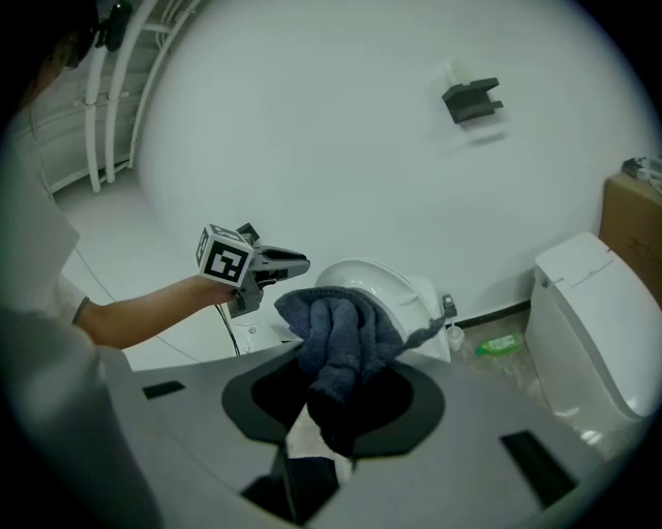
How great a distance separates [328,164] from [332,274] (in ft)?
1.333

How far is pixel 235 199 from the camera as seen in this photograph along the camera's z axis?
695mm

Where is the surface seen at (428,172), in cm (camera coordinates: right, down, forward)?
(31.7, -31.5, 43.3)

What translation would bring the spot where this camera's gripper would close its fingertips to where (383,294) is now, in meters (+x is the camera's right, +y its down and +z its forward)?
(0.121, 0.016, 0.247)

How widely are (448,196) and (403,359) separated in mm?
601

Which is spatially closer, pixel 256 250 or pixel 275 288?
pixel 256 250

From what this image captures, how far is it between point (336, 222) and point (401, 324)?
45.8 centimetres

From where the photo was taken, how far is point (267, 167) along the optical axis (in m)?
0.568

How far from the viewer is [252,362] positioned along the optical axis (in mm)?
66

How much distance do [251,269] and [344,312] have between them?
19.0 centimetres

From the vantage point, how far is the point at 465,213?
0.459 metres

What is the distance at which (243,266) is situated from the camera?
0.213m

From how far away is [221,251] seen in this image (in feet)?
0.617

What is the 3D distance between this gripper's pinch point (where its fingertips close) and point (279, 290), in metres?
0.955

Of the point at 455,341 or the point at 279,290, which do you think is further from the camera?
the point at 279,290

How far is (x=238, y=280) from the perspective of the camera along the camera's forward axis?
217 millimetres

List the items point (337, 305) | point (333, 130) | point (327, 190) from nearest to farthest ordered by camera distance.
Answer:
point (337, 305) → point (333, 130) → point (327, 190)

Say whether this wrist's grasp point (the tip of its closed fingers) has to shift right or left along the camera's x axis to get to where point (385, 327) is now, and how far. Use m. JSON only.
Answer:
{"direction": "right", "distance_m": 0.040}

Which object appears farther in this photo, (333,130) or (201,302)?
(333,130)

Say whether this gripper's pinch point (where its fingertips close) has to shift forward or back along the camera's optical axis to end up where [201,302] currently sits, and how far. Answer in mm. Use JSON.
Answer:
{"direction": "forward", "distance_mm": 119}

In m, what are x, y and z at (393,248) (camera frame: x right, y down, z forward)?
(0.246, -0.071, 0.625)

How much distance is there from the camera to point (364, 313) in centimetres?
9.9

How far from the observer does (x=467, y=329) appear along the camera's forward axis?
73.8 centimetres

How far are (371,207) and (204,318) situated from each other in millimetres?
1766

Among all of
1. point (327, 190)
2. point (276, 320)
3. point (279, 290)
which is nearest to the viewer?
point (327, 190)

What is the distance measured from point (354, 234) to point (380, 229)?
0.353ft

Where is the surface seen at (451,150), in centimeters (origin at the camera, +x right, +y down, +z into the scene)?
(38.1, -37.6, 36.8)
